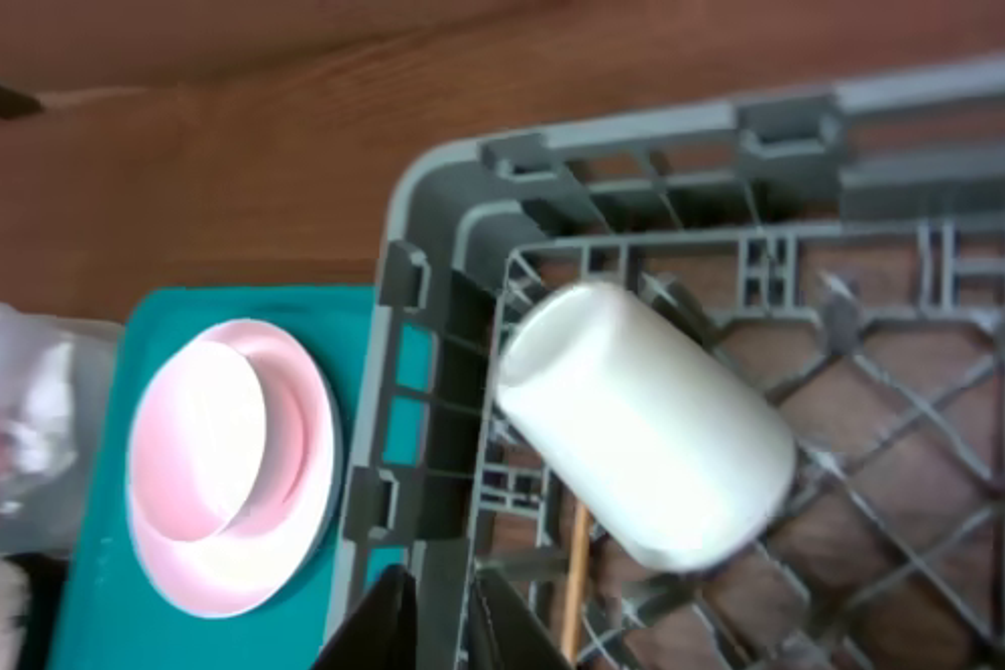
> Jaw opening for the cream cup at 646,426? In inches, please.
about 2.4 inches
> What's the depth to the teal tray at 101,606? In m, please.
about 0.478 metres
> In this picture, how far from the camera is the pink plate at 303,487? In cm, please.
about 38.0 centimetres
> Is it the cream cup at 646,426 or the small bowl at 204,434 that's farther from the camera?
the small bowl
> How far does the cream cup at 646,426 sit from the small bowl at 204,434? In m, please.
about 0.329 metres
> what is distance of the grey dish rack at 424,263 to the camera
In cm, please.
about 28.5 centimetres
